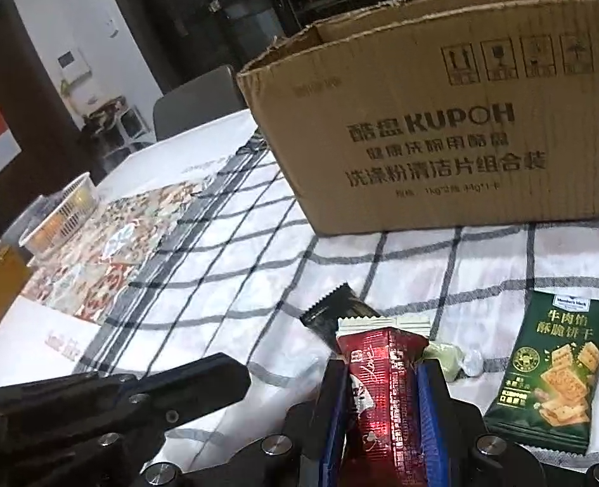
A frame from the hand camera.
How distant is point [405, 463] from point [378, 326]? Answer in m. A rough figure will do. My estimate is 0.05 m.
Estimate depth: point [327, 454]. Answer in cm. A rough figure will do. Close to 8 cm.
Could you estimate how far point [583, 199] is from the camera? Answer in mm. It's roughly 199 mm from the lens.
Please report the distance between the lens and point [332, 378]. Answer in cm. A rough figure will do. The camera is 11 cm from point [332, 378].
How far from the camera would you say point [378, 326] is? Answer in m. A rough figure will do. The depth is 0.13 m.
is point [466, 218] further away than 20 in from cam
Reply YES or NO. NO
